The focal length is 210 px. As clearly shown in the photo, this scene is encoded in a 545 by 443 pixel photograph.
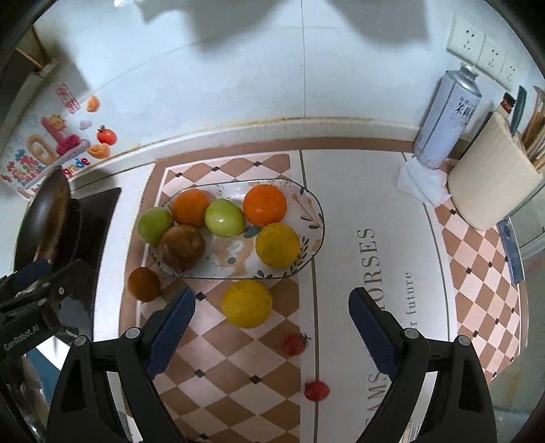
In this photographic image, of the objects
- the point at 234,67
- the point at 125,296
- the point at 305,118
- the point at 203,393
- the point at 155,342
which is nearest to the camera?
the point at 155,342

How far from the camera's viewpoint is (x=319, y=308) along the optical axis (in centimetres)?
26.8

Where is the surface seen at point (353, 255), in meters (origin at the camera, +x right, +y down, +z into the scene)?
(0.121, 0.036, 0.293)

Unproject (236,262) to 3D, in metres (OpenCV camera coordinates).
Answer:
(-0.050, 0.045, 0.298)

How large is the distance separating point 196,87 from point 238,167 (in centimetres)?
17.6

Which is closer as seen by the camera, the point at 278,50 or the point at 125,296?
the point at 278,50

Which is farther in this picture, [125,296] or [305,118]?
[305,118]

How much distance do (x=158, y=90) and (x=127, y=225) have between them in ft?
0.90

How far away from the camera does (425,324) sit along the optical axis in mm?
233

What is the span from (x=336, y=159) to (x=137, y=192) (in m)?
0.43

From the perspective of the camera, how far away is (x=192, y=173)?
1.286 ft

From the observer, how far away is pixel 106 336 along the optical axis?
0.884 feet

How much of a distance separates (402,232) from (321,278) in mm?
159

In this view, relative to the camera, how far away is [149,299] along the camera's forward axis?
267 millimetres

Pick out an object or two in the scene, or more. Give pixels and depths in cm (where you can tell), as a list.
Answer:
- yellow fruit (246, 303): 22.5 cm
- cream container (494, 184)
- dark orange fruit (144, 284): 26.1 cm
- brown-red fruit (181, 246): 25.8 cm
- spray can (446, 123)
- patterned oval plate (312, 208): 30.6 cm

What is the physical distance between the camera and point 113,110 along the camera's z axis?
283mm

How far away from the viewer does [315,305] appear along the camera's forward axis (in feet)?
0.89

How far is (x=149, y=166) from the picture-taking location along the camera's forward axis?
426 mm
